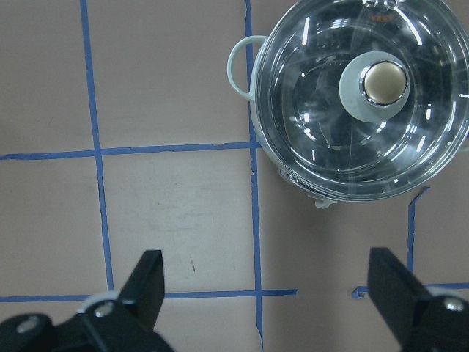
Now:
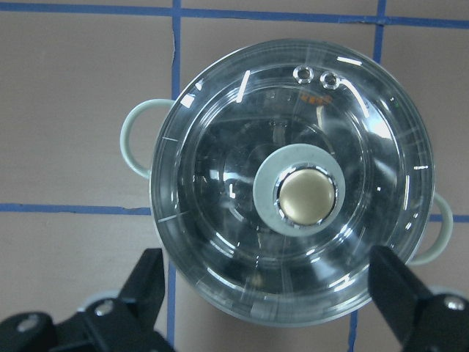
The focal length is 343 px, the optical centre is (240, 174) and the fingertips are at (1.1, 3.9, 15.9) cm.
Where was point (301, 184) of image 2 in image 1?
[380, 73]
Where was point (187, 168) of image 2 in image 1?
[279, 87]
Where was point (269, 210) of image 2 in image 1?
[352, 103]
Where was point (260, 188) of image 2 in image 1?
[344, 88]
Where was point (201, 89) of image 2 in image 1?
[292, 18]
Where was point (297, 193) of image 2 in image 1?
[378, 81]
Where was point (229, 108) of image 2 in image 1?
[311, 36]
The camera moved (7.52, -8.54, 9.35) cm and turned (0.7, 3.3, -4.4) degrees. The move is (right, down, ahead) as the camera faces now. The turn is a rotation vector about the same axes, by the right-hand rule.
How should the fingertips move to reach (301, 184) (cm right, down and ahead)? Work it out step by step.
In image 1: (380, 73)
Lens distortion: small
With the camera's turn undone = (380, 73) rotated by (-0.7, -3.3, 4.4) degrees = (364, 90)
Disparity in y = 90 - 184 = -94 px
Pixels from centre = 90 - 174 = -84 px
Depth = (focal length * move down - pixels from centre * move ahead) / disparity = (343 * (-8.54) - (-84) * 9.35) / (-94) = (-2929.22 - (-785.4)) / (-94) = -2143.82 / (-94) = 22.8 cm
Right of the camera = (x - centre x) * depth / focal length = (301 - 240) * 22.8 / 343 = 4.1 cm
Down from the camera = (y - centre y) * depth / focal length = (184 - 174) * 22.8 / 343 = 0.7 cm
Offset = (right, down, depth) - fingertips = (4.1, 0.7, 22.8) - (1.1, 3.9, 15.9) = (3.0, -3.2, 6.9) cm
Would closing now pinch that exact spot? no
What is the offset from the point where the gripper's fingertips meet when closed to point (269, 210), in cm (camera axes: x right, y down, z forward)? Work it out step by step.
In image 1: (352, 103)
Lens distortion: small
With the camera's turn undone = (352, 103) rotated by (-0.7, -3.3, 4.4) degrees = (335, 116)
Disparity in y = 116 - 210 = -94 px
Pixels from centre = 116 - 174 = -58 px
Depth = (focal length * move down - pixels from centre * move ahead) / disparity = (343 * (-8.54) - (-58) * 9.35) / (-94) = (-2929.22 - (-542.3)) / (-94) = -2386.92 / (-94) = 25.4 cm
Right of the camera = (x - centre x) * depth / focal length = (269 - 240) * 25.4 / 343 = 2.1 cm
Down from the camera = (y - centre y) * depth / focal length = (210 - 174) * 25.4 / 343 = 2.7 cm
Offset = (right, down, depth) - fingertips = (2.1, 2.7, 25.4) - (1.1, 3.9, 15.9) = (1.0, -1.2, 9.5) cm
Would closing now pinch that exact spot? no
